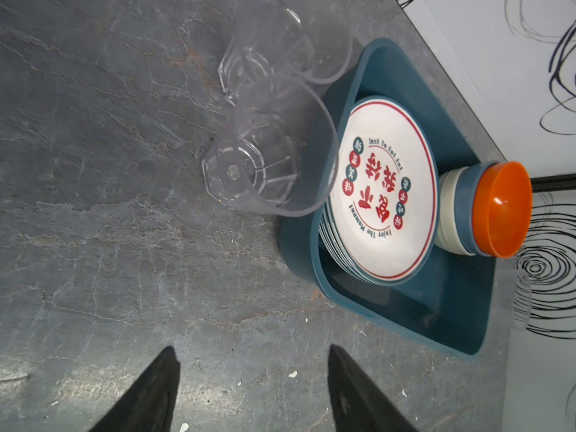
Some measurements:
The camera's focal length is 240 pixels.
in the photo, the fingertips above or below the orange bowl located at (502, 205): Below.
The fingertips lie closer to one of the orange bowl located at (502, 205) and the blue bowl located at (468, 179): the blue bowl.
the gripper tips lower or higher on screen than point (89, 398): Higher.
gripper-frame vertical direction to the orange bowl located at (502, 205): Down.
